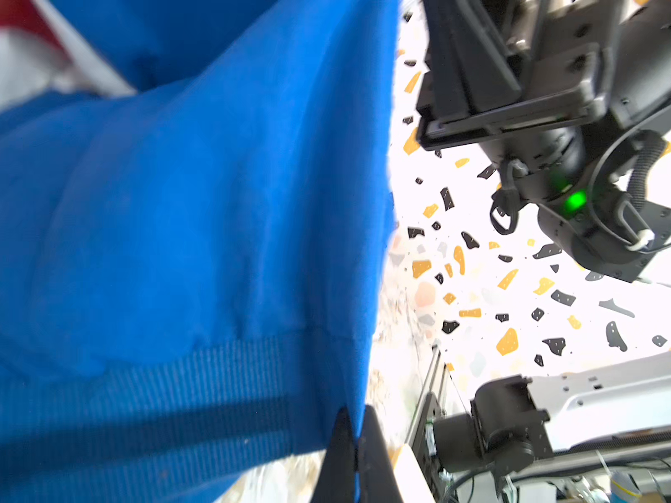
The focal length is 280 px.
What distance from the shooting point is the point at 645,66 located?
162 mm

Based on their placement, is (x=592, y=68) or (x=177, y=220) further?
(x=592, y=68)

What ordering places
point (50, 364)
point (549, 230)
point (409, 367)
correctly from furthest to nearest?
point (409, 367)
point (549, 230)
point (50, 364)

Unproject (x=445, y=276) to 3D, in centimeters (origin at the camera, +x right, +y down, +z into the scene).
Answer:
(27.0, 5.8, 67.1)

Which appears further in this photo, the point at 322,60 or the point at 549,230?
the point at 549,230

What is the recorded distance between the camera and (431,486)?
13.17 inches

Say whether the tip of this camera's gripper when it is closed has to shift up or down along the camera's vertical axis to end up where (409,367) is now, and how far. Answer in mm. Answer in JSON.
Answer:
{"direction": "down", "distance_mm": 123}

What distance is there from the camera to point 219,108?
7.0cm

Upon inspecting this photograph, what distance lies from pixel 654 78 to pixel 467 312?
1.852 ft

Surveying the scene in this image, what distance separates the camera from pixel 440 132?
17.6cm

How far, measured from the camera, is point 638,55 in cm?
16.3

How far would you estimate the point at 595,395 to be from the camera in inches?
10.90

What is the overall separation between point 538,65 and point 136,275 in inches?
7.01

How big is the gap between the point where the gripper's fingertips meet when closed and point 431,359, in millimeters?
531

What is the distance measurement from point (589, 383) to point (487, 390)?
0.11 metres

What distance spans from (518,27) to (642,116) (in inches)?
4.47

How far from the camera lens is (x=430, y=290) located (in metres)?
0.69

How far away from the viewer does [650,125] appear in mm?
176

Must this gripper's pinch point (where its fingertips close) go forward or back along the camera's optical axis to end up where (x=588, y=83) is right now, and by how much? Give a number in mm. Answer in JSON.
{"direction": "forward", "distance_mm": 23}

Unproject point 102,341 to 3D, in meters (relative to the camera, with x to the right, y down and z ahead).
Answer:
(-0.047, 0.017, 0.060)

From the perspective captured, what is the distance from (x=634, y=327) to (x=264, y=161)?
820 millimetres

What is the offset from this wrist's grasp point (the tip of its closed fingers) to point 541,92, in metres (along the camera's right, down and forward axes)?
(0.089, -0.123, 0.034)

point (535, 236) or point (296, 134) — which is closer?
point (296, 134)

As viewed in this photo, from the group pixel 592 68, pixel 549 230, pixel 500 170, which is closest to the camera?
pixel 592 68

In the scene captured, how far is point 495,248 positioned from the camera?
63.1 cm

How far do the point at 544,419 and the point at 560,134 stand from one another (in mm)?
279

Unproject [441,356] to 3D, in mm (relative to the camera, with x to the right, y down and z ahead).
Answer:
(258, 238, 655)
